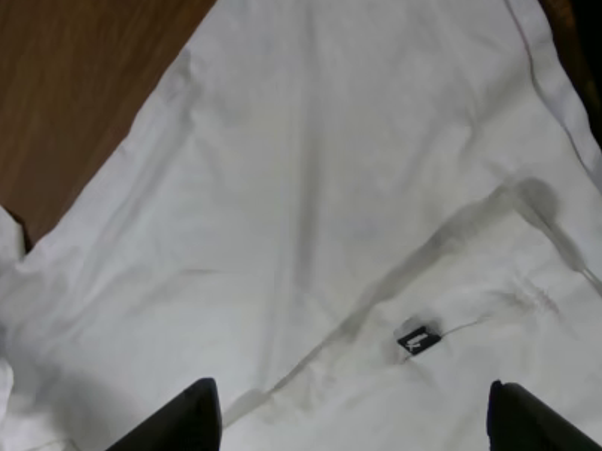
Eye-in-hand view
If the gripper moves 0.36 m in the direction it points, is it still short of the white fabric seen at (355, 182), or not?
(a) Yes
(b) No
(b)

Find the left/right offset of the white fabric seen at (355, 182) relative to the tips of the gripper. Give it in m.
0.005 m left

